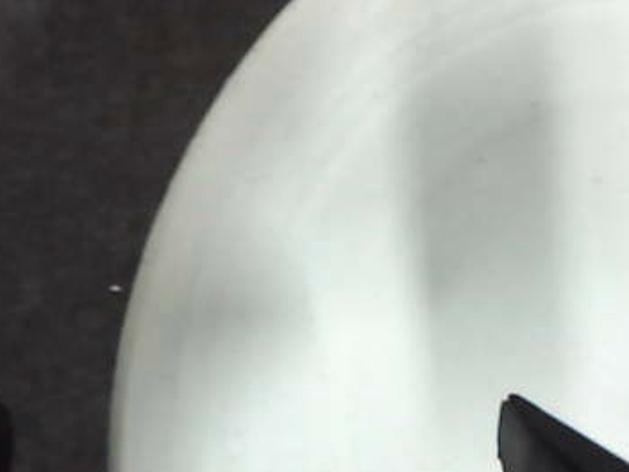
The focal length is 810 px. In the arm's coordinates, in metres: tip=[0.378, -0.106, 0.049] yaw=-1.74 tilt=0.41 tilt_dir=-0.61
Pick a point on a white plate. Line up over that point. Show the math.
White plate: at (508, 160)
Going straight down, the gripper lands at: (251, 406)
Gap right in the image ≈ 0.050 m
Gap up in the image ≈ 0.042 m
Image right, in the arm's axes = (cos(yaw), sin(yaw)) = (cos(-1.74), sin(-1.74)) = (-0.168, -0.986)
Image up, in the arm's axes = (-sin(yaw), cos(yaw)) = (0.986, -0.168)
Move = gap right * image right + gap up * image up = 0.050 * (-0.168, -0.986) + 0.042 * (0.986, -0.168) = (0.033, -0.056) m
New position = tip + move = (0.378, -0.106) + (0.033, -0.056) = (0.411, -0.162) m
Length of the move = sqrt(0.033^2 + (-0.056)^2) = 0.065 m
Lined up to begin with (within 0.02 m)? 0.065 >= 0.02, so no
